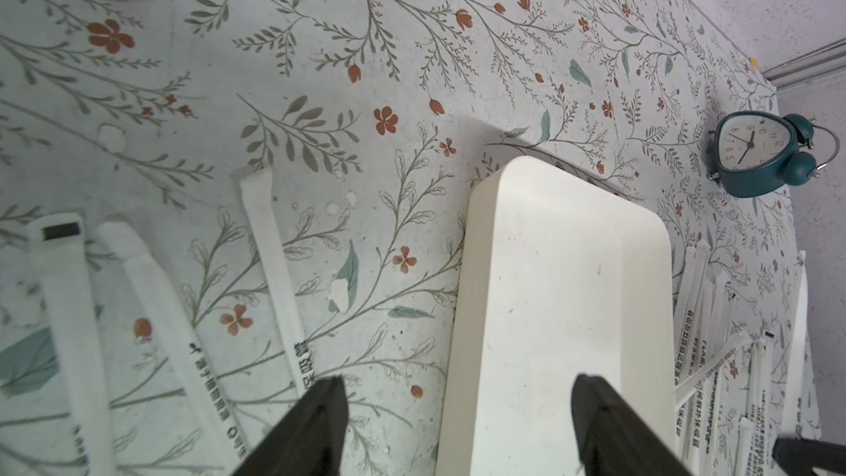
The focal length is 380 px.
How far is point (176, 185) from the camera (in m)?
0.165
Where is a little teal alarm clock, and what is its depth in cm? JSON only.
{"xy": [758, 161], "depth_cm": 43.5}
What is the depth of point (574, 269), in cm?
28.5
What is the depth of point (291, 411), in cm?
7.8
